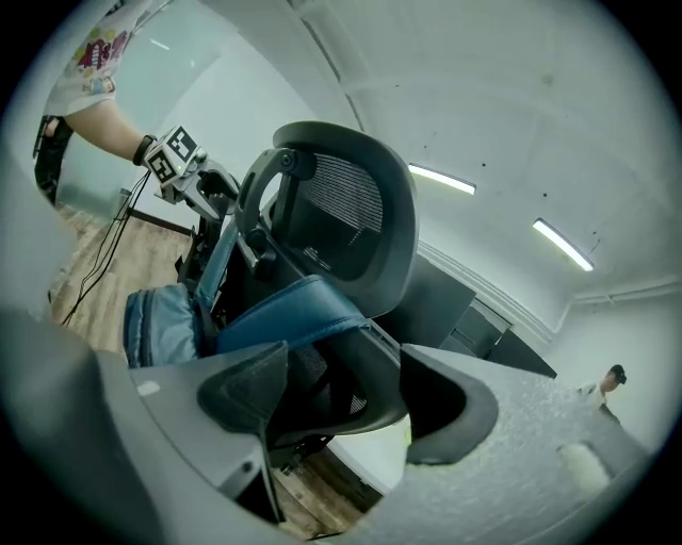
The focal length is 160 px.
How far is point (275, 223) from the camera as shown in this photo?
0.218 meters

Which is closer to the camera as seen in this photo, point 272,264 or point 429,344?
point 272,264

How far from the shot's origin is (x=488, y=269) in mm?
2395

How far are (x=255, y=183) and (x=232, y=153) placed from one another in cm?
240.0

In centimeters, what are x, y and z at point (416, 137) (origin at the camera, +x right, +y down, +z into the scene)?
(124.7, -220.6, 212.4)

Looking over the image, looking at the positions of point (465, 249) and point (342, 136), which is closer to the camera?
point (342, 136)

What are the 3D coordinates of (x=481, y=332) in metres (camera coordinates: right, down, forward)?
(0.759, 0.351, 0.682)

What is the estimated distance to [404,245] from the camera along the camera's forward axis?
0.536 feet

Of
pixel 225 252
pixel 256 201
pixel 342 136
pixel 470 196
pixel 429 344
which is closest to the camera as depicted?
pixel 342 136

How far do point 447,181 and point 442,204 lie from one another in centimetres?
113.9

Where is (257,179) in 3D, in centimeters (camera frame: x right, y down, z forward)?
(-9.2, -9.7, 15.0)

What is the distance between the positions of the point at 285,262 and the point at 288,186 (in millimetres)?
98

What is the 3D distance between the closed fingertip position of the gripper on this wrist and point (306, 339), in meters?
0.040

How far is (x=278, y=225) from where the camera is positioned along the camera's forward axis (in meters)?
0.217

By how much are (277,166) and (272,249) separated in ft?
0.326

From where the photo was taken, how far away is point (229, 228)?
0.863 ft

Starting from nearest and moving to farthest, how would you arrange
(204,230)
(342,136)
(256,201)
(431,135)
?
(342,136) → (256,201) → (204,230) → (431,135)

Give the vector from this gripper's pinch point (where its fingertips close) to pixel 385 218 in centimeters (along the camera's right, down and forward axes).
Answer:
(5.2, -10.6, 5.6)

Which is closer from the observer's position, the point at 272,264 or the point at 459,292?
the point at 272,264

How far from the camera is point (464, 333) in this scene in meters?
0.705

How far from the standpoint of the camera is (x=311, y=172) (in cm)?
18.0

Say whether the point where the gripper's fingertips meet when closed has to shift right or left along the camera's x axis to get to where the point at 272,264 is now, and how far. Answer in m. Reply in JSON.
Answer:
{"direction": "left", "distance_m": 0.081}

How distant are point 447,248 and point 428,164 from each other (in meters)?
1.635

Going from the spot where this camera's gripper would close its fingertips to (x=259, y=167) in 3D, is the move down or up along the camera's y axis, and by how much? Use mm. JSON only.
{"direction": "up", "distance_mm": 170}

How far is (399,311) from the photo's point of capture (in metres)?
0.542

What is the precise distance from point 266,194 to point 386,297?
266.9cm

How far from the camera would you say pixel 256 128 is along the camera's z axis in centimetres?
156.3
